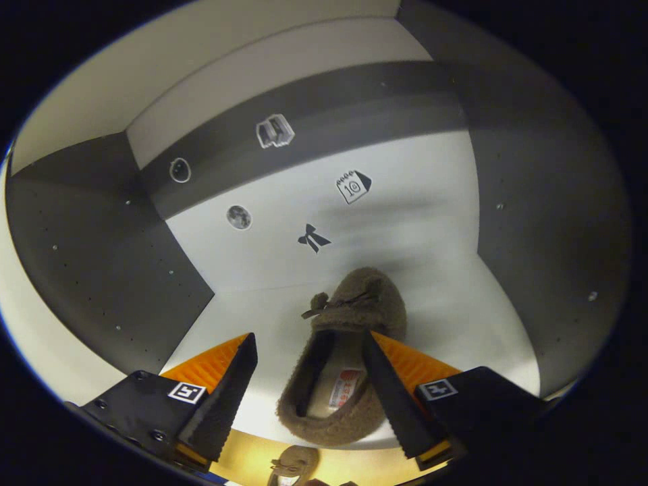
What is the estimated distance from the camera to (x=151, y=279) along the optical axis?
0.874ft

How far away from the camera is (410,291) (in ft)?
0.888

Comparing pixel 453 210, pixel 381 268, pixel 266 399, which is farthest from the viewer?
pixel 381 268

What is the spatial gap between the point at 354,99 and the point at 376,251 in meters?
0.236

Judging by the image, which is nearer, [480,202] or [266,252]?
[480,202]

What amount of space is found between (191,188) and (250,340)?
0.924 ft

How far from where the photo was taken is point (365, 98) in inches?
7.80

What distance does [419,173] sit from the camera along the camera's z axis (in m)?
0.241

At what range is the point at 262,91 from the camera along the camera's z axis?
0.201 metres

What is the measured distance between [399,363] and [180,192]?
1.233 feet

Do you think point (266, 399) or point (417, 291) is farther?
point (417, 291)

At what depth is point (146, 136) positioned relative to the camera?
229 millimetres

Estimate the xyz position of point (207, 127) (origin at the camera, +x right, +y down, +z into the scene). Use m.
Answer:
(-0.160, -0.188, 0.229)

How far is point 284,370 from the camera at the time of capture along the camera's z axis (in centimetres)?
20.5

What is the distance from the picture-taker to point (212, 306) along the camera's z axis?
36.8cm

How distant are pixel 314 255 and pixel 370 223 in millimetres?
101

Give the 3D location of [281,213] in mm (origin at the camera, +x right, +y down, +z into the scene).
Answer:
(-58, -47, 293)

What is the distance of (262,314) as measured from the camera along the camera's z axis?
314 millimetres

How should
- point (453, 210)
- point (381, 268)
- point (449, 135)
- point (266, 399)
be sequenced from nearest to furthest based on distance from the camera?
point (266, 399) < point (449, 135) < point (453, 210) < point (381, 268)

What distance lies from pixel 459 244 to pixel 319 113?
0.281m

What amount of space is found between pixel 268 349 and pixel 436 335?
206mm

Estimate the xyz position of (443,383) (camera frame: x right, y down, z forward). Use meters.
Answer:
(0.054, 0.068, 0.063)

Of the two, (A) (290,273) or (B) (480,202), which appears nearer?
(B) (480,202)
